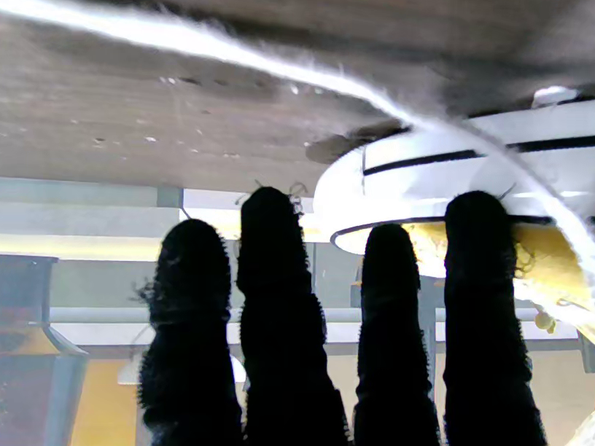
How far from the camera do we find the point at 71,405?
1.634 feet

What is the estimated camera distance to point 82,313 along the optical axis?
0.505m

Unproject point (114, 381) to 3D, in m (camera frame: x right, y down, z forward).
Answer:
(-0.220, 0.193, 0.506)

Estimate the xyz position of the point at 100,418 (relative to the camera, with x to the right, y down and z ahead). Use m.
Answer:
(-0.234, 0.236, 0.500)

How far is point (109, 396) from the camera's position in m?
0.504

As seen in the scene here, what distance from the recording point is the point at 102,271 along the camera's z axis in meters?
0.503

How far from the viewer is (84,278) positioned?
50.1 centimetres

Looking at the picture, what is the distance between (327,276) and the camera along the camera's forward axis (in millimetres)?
527

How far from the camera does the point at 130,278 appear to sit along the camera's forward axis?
1.669 feet

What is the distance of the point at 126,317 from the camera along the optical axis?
1.678 ft

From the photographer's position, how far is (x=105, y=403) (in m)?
0.503
